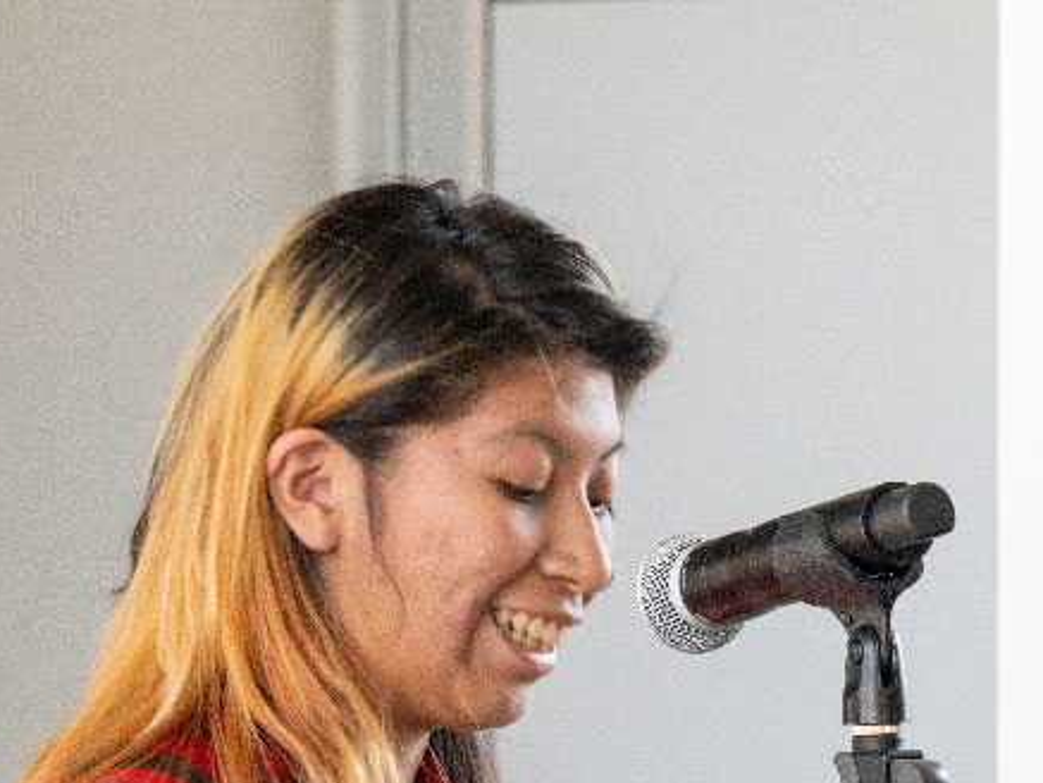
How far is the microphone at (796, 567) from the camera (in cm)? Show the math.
Edge pixels: (641, 607), (954, 525)
Real size parallel to the image plane ≈ 14.1 cm
Size in pixels = √((954 − 641)² + (607 − 525)²) = 324 px
Focal length ≈ 7750 px
Distance from the camera = focal length × real size ÷ size in pixels = 7750 × 14.1 ÷ 324 = 337.3 cm
